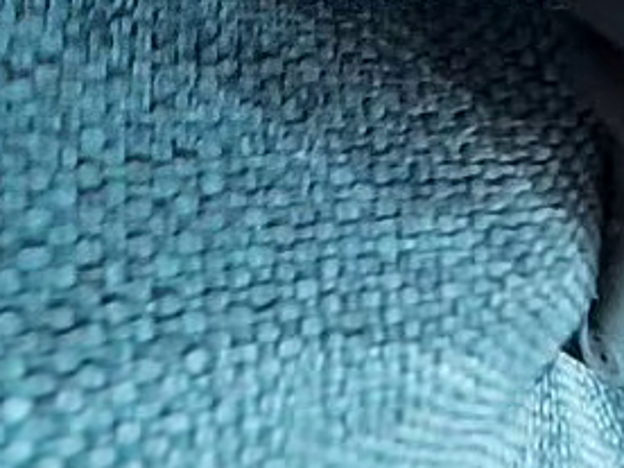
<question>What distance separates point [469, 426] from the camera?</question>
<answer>~7.2 cm</answer>
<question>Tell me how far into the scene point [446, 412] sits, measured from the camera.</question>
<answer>~7.0 cm</answer>
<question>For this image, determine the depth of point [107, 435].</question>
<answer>~6.1 cm</answer>
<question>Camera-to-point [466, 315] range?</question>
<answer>~6.9 cm</answer>
